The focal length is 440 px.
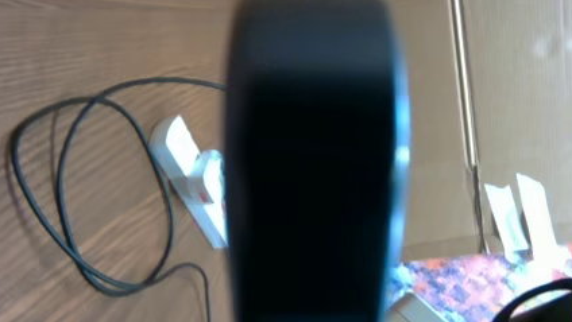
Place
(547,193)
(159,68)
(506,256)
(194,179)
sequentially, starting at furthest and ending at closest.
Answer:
(506,256) → (547,193) → (159,68) → (194,179)

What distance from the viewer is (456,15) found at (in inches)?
33.97

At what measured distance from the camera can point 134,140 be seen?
484 millimetres

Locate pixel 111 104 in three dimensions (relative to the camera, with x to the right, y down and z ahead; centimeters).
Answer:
(-17.8, -5.8, 45.4)

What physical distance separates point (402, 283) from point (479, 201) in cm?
28.5

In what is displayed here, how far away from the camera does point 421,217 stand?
101.6 centimetres

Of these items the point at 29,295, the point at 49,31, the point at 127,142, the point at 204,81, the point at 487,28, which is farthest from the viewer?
the point at 487,28

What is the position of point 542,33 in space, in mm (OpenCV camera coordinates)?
(509, -254, 850)

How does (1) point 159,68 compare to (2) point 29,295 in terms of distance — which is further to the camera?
(1) point 159,68

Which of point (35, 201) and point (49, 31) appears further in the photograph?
point (49, 31)

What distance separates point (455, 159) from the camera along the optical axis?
957 mm

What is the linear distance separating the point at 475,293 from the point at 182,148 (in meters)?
0.871

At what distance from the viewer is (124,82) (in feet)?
1.581

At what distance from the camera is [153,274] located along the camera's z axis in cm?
47.4

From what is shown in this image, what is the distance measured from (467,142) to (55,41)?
2.671ft

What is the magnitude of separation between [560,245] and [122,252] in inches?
38.53

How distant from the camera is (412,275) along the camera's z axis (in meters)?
1.079

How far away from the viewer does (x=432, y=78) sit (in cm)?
90.9

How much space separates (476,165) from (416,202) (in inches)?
6.21

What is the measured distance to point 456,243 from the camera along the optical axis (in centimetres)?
102.4

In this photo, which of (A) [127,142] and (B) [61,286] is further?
(A) [127,142]

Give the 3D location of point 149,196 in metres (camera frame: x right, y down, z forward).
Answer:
(-0.152, 0.039, 0.492)

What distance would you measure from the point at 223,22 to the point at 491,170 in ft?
2.133
